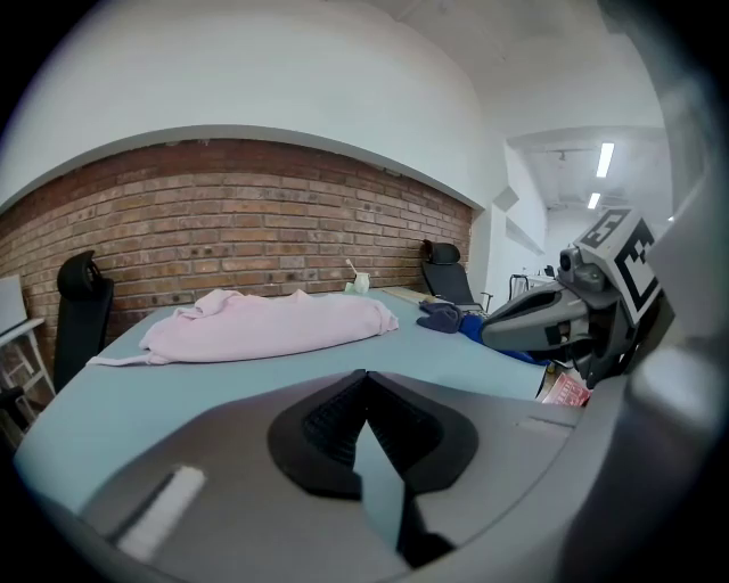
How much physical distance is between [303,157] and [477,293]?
5.532ft

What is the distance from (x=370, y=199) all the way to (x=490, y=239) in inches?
46.33

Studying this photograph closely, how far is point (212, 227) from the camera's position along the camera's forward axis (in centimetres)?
52.5

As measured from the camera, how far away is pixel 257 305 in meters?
0.48

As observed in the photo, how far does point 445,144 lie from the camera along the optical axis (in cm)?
87.2

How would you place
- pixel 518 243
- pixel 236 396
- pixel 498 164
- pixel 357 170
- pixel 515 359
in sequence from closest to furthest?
pixel 236 396 < pixel 515 359 < pixel 357 170 < pixel 498 164 < pixel 518 243

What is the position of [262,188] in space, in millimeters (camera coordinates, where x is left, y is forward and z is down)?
(419, 593, -420)

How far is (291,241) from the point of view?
70.2 centimetres

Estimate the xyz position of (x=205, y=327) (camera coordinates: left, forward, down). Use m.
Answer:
(0.375, 0.319, 0.091)

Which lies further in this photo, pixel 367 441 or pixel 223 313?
pixel 223 313

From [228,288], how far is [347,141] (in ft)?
2.60

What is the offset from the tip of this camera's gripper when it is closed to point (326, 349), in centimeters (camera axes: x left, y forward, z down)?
(8.4, 22.7, 6.9)

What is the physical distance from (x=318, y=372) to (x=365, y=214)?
2.625ft

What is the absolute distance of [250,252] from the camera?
0.62 meters

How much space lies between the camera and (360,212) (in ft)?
2.75

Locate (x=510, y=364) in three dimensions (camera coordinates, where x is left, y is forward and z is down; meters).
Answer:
(-0.303, 0.273, 0.156)

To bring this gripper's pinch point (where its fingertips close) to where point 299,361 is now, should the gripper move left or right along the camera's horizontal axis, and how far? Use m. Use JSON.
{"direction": "left", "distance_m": 0.125}

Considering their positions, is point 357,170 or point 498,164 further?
point 498,164

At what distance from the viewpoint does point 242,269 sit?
0.62m

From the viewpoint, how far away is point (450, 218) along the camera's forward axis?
1229mm

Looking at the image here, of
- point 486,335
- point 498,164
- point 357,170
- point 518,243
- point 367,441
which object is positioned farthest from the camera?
point 518,243

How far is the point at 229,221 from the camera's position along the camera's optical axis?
0.56 m

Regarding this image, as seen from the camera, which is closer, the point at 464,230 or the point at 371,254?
the point at 371,254

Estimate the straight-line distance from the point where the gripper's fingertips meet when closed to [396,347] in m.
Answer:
0.27

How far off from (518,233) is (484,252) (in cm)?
161.5

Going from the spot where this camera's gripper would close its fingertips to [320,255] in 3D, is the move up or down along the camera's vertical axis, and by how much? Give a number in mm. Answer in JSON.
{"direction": "up", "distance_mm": 211}

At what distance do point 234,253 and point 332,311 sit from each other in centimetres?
51.9
